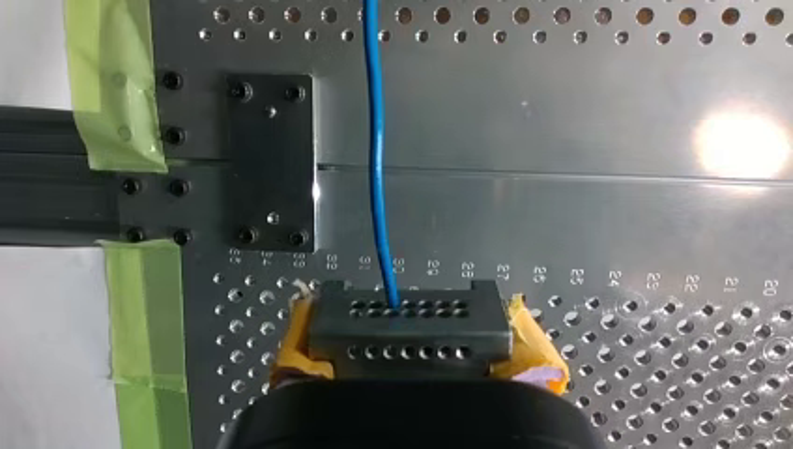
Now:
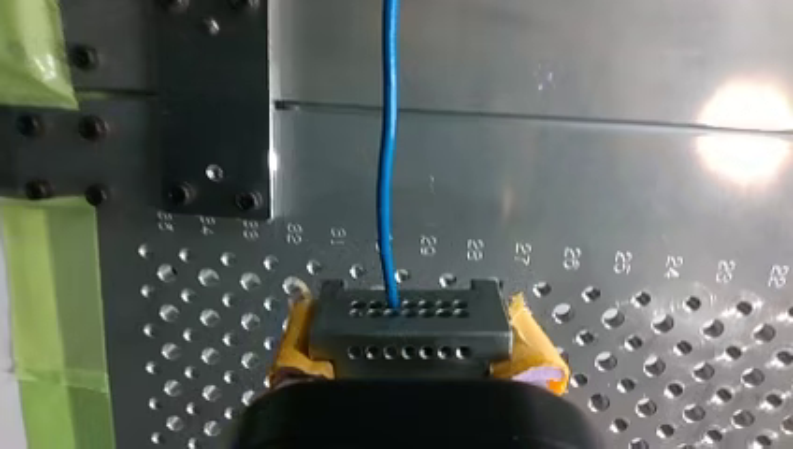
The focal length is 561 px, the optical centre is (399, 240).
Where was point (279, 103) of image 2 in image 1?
[321, 166]
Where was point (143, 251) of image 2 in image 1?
[216, 279]
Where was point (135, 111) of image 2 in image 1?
[211, 174]
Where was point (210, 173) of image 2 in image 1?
[269, 218]
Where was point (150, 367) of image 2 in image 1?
[220, 370]
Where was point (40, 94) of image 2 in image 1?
[139, 163]
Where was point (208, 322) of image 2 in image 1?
[266, 332]
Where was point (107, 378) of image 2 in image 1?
[186, 380]
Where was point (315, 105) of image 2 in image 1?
[347, 166]
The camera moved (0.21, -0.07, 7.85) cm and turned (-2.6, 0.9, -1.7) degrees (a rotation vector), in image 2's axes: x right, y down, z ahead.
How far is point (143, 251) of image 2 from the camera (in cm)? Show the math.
Match in image 1: (216, 279)
Lens distortion: small
With the camera's turn undone = (216, 279) rotated by (2.6, -0.9, 1.7) degrees = (206, 248)
Disparity in x = 206 - 143 = 63 px
Pixels from centre = 206 - 399 = -193 px
Depth = (focal length * move right - pixels from centre * move ahead) / disparity = (561 * 0.21 - (-193) * 7.85) / 63 = (117.81 - (-1515.05)) / 63 = 1632.86 / 63 = 25.9 cm
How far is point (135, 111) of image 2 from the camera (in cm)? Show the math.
Match in image 1: (211, 174)
Lens distortion: small
With the camera's turn undone = (211, 174) rotated by (2.6, -0.9, 1.7) degrees = (202, 142)
Disparity in x = 202 - 135 = 67 px
Pixels from centre = 202 - 399 = -197 px
Depth = (focal length * move right - pixels from centre * move ahead) / disparity = (561 * 0.21 - (-197) * 7.85) / 67 = (117.81 - (-1546.45)) / 67 = 1664.26 / 67 = 24.8 cm
